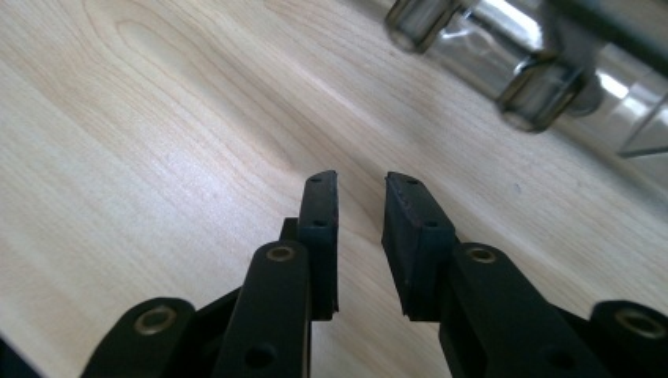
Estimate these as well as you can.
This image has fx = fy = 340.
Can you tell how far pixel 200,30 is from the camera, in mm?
148 mm
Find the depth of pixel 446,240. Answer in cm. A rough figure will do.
7 cm
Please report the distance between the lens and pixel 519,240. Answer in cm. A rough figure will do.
13 cm
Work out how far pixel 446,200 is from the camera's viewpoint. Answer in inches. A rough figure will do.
5 in
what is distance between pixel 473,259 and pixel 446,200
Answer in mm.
66 mm
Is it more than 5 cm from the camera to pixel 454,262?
yep
